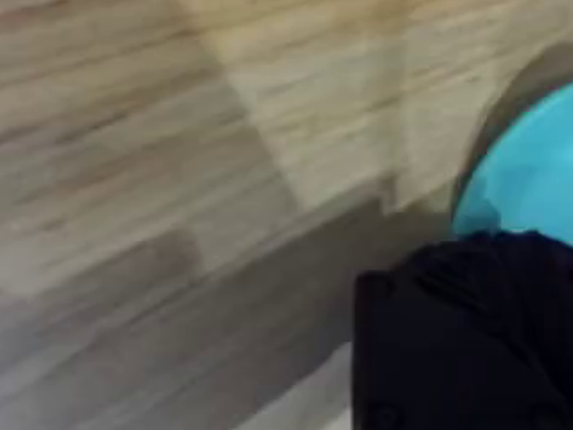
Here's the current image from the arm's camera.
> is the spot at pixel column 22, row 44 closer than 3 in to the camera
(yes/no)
No.
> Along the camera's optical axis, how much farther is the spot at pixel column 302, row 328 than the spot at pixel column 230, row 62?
1.6 in.
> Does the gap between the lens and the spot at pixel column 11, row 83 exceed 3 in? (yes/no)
Yes.
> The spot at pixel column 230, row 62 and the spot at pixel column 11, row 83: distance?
1.6 in.
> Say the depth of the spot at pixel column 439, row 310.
6.0 in.
